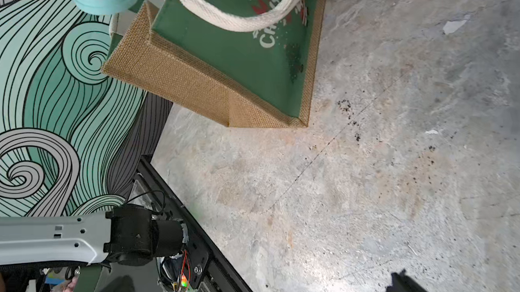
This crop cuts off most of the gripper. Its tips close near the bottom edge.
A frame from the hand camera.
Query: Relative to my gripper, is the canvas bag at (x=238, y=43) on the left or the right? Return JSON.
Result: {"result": "left"}
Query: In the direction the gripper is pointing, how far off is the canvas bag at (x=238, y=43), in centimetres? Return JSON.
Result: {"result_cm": 25.3}
